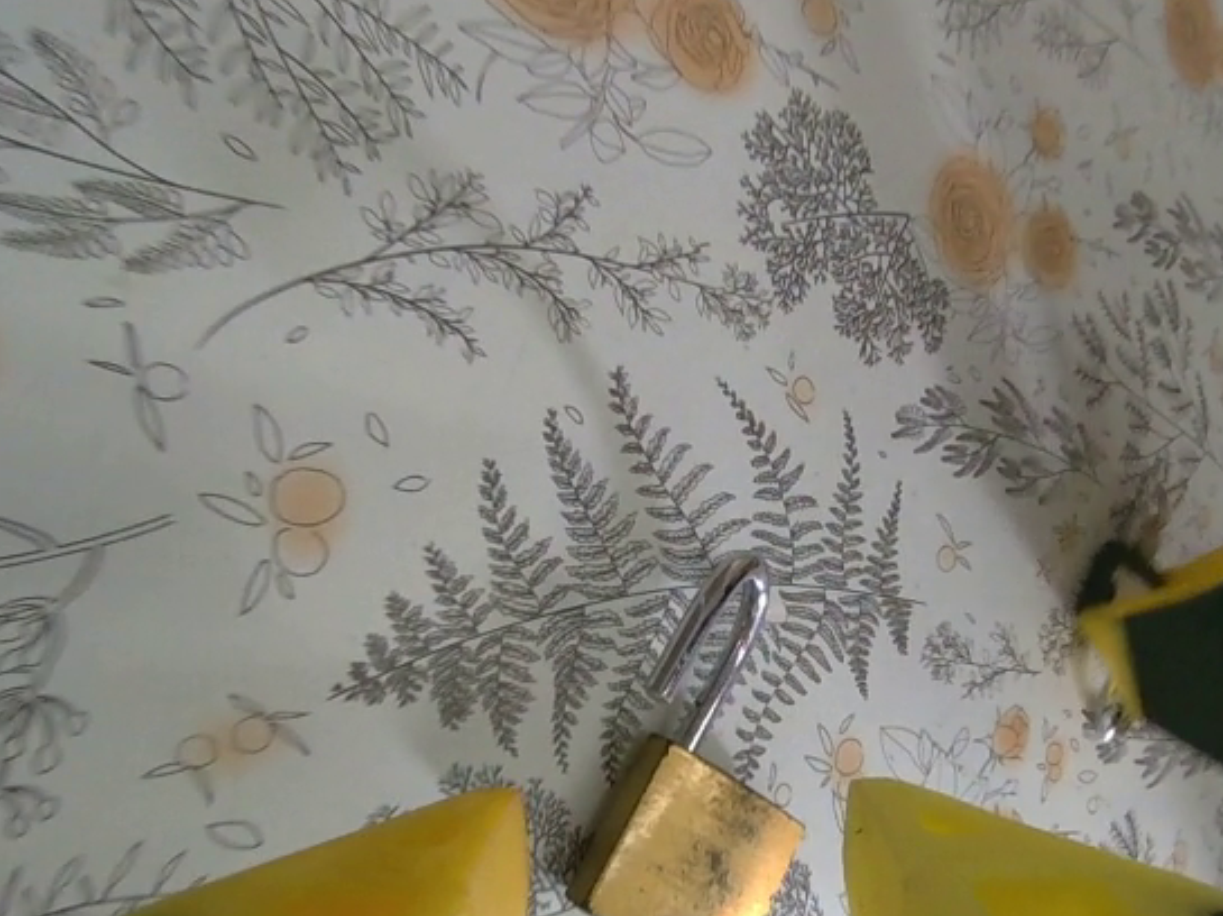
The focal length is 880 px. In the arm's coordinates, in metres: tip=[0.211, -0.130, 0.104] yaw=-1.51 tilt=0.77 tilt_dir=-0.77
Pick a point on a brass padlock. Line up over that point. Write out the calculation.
Brass padlock: pixel (692, 852)
Going straight down, the gripper lands at: (405, 699)
Error right in the picture ≈ 0.056 m
Error up in the picture ≈ -0.037 m
Picture right, in the arm's axes = (cos(yaw), sin(yaw)) = (cos(-1.51), sin(-1.51)) = (0.061, -0.998)
Picture up, in the arm's axes = (-sin(yaw), cos(yaw)) = (0.998, 0.061)
Move = error right × picture right + error up × picture up = 0.056 × (0.061, -0.998) + (-0.037) × (0.998, 0.061) = (-0.034, -0.058) m
Target = tip + move = (0.211, -0.130) + (-0.034, -0.058) = (0.177, -0.188) m
Length of the move = √((-0.034)² + (-0.058)²) = 0.067 m
Lined up already (within 0.02 m)? 0.067 ≥ 0.02, so no
